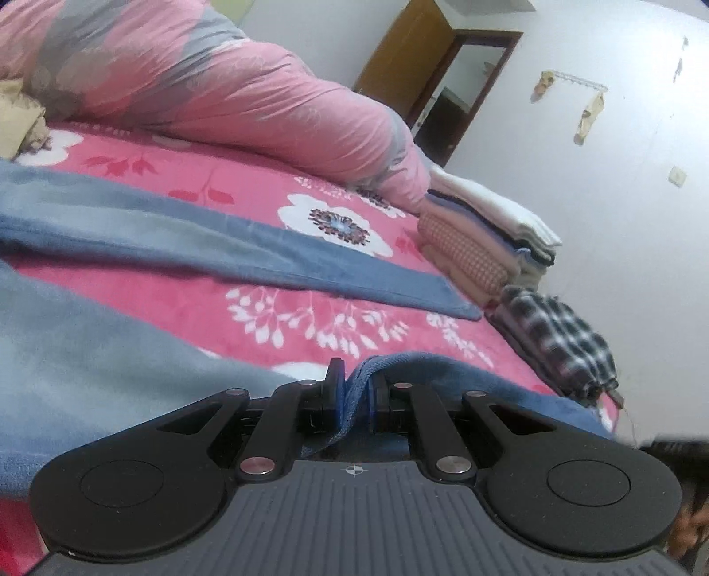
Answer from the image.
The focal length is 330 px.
the black-and-white plaid garment seen at column 559, row 337 camera distance - 19.5 inches.
depth at the brown door seen at column 417, row 62 - 85.2 inches.
depth separation the point at column 149, row 270 to the pink floral bed sheet seen at column 248, row 186 - 12.1 inches.
sensor-to-point at column 336, row 197 distance - 30.0 inches.
the point at column 208, row 298 distance from lens - 10.2 inches.
